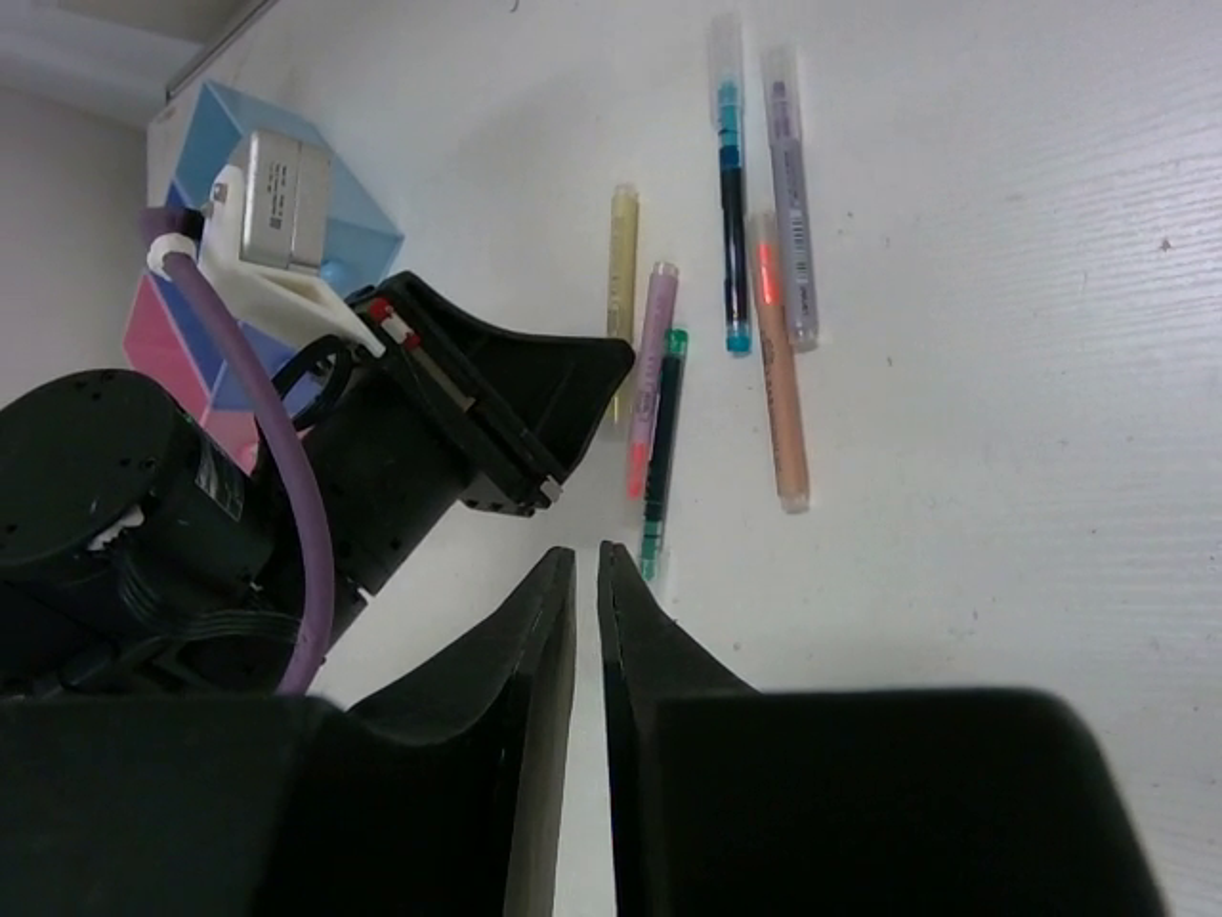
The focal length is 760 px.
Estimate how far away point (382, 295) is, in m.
0.250
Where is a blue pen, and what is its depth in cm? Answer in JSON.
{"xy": [728, 29], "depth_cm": 31.9}
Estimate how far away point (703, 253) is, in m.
0.325
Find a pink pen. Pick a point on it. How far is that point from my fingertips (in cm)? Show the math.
Where the fingertips would meet: at (588, 561), depth ≈ 14.9 cm
Pink pen: at (663, 281), depth ≈ 33.4 cm
Ahead = object depth − fingertip depth = 33.4 − 14.9 = 18.5 cm
Right of the fingertips ≈ 2.7 cm
Down from the fingertips ≈ -10.0 cm
Distance = √(ahead² + right² + down²) = √(18.5² + 2.7² + (-10.0)²) = 21.2 cm
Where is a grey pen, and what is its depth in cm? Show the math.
Pixel: (783, 58)
Opposite edges: (778, 46), (803, 351)
Size in the image = √((803 − 778)² + (351 − 46)²) = 306 px
Real size ≈ 12.6 cm
Depth = focal length × real size ÷ size in the image = 760 × 12.6 ÷ 306 = 31.3 cm
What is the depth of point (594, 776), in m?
0.362
